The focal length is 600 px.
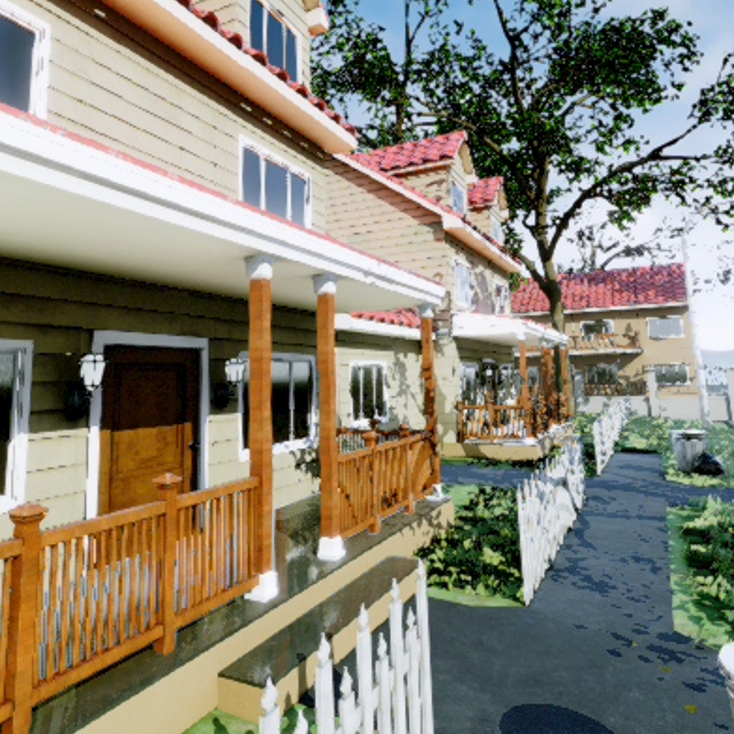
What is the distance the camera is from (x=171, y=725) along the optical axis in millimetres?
3898

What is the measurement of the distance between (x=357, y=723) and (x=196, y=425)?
4.67m

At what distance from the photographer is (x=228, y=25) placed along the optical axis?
7.83m

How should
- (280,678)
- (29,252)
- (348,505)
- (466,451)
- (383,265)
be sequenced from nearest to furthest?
(280,678) → (29,252) → (348,505) → (383,265) → (466,451)

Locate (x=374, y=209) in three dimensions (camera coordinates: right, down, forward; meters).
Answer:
(0.18, -4.75, 17.42)

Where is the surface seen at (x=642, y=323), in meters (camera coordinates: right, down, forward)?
(17.95, -3.18, 41.22)

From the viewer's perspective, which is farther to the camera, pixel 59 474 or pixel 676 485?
pixel 676 485

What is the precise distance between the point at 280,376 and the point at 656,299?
37891mm

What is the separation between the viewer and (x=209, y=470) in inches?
285

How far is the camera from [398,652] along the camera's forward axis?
3400 millimetres

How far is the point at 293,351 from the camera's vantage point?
29.7 feet

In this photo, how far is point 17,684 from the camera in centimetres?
313

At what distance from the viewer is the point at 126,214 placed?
12.0 feet

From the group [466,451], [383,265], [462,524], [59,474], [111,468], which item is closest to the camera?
[59,474]

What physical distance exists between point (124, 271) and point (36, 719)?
11.8ft

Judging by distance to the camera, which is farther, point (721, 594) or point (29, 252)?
point (721, 594)

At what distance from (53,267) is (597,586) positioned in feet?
20.9

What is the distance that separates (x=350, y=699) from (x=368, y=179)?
16.2m

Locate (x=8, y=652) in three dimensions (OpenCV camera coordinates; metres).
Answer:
(-1.83, 1.42, 3.15)

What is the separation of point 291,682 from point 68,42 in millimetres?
5841

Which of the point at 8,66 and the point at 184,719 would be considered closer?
the point at 184,719

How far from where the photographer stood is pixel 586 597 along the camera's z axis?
661 centimetres

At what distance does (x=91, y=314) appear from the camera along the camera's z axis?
5608 mm
